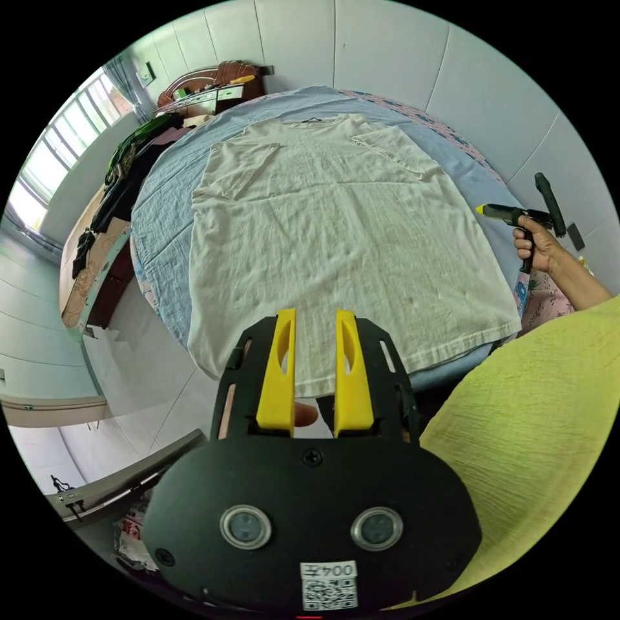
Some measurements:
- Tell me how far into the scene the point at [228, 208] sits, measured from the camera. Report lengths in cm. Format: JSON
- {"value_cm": 38.6}
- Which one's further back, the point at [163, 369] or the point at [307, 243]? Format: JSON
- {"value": "point at [163, 369]"}
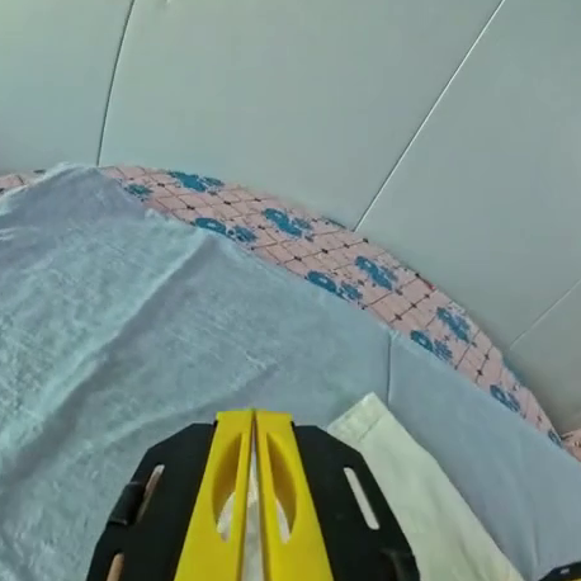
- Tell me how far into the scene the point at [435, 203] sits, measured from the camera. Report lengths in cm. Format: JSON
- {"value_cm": 95.8}
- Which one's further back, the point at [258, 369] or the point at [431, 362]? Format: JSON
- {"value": "point at [431, 362]"}
